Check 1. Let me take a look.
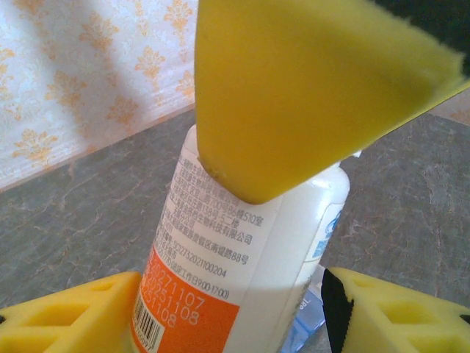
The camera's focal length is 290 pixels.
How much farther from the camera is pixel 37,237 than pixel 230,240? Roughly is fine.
28 cm
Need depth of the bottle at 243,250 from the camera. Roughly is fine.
6 cm
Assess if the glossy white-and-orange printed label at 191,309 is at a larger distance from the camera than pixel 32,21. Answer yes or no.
no
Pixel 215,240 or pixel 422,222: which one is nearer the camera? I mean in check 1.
pixel 215,240
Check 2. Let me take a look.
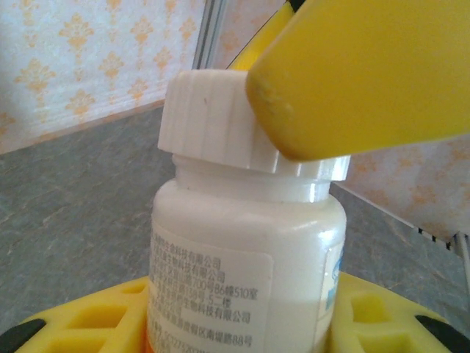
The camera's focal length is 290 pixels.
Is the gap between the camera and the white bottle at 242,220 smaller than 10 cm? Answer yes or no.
yes
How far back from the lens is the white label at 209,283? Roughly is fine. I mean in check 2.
5 cm
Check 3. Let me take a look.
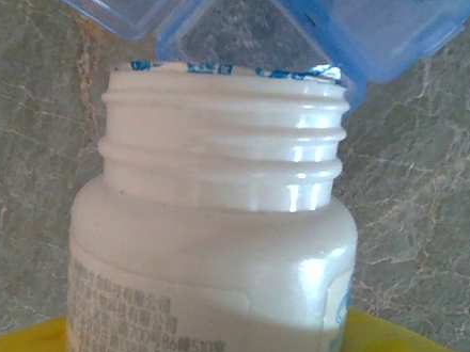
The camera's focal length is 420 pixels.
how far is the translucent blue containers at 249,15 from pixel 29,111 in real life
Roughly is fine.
7 cm
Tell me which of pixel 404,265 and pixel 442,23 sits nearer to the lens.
pixel 442,23
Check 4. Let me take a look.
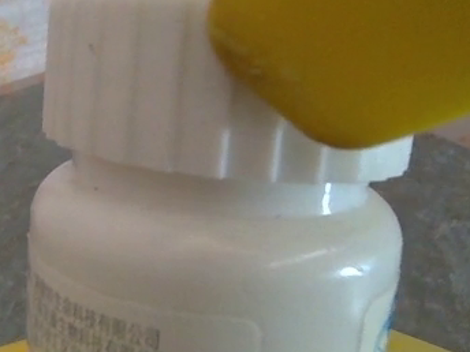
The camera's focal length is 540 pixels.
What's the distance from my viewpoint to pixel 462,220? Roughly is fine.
48 cm
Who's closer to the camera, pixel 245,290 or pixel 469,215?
pixel 245,290
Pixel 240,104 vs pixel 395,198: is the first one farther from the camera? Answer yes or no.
no
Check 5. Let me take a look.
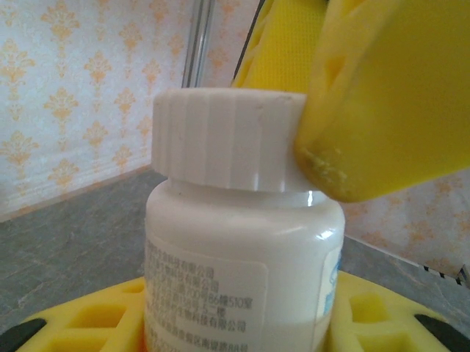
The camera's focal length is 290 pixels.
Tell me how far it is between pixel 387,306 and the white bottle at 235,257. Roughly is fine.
4 cm
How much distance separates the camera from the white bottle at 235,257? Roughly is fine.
5 cm
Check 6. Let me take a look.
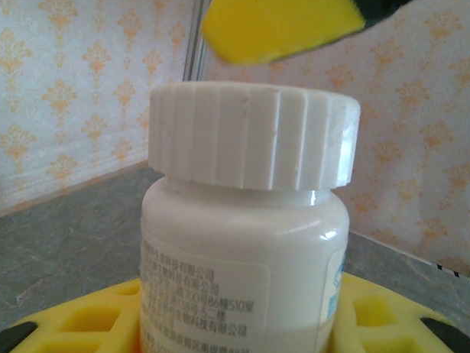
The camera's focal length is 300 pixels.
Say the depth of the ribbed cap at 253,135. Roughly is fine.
4 cm
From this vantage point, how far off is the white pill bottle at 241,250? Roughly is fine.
5 cm
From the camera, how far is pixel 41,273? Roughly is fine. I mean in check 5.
35 cm
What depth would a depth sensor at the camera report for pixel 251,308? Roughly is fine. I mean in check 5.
5 cm
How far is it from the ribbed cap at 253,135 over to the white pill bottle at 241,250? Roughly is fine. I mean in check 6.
2 cm
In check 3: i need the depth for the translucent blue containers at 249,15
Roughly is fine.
9 cm
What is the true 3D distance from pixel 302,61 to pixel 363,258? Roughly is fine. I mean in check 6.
42 cm
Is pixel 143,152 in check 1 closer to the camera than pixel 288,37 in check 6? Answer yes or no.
no
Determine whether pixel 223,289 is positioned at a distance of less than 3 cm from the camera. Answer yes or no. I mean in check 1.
no
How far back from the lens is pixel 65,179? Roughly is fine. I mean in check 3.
12 cm
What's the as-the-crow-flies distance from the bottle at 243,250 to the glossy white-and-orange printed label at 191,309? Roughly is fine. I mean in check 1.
2 cm
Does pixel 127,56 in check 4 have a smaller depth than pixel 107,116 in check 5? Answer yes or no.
yes
